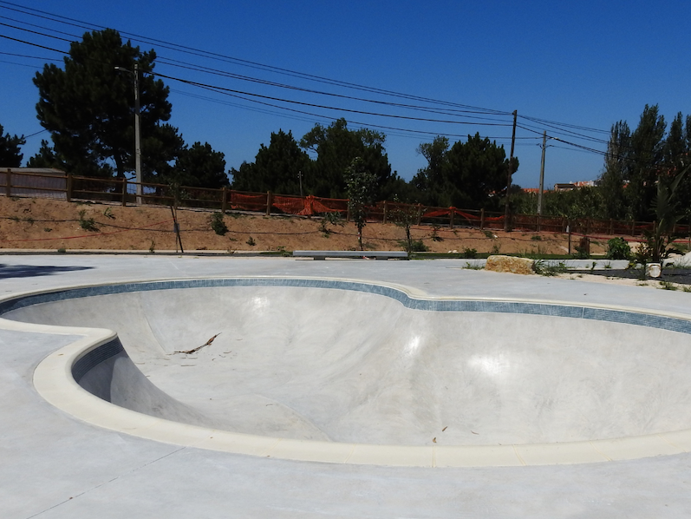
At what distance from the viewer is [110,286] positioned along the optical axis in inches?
480

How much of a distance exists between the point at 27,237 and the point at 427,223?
67.8ft

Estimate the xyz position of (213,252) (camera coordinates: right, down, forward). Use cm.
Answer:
(-532, -30, 2474)

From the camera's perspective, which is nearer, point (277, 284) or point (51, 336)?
point (51, 336)

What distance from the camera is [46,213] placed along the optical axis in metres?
28.1

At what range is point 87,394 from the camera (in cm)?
537

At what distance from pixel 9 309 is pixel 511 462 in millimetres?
9047

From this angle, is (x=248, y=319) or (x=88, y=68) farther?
(x=88, y=68)

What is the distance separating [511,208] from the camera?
49.4 metres

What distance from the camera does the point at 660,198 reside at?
14.6m

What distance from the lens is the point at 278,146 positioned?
55574 millimetres

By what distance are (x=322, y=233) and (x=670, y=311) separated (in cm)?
2275

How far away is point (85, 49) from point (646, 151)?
45572 mm

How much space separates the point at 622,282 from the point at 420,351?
6875 mm

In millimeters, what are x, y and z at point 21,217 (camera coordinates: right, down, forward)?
(-14077, -1840, 27473)

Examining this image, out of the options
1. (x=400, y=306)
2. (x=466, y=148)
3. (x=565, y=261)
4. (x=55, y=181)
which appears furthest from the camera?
(x=466, y=148)

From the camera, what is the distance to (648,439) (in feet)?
13.3

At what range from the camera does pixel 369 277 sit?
1462 centimetres

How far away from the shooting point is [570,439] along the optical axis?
715 cm

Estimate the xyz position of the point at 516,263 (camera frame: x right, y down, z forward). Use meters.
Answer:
(4.74, 0.11, 15.77)

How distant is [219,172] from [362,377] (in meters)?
48.1

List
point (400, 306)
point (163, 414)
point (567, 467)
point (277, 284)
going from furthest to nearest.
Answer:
1. point (277, 284)
2. point (400, 306)
3. point (163, 414)
4. point (567, 467)
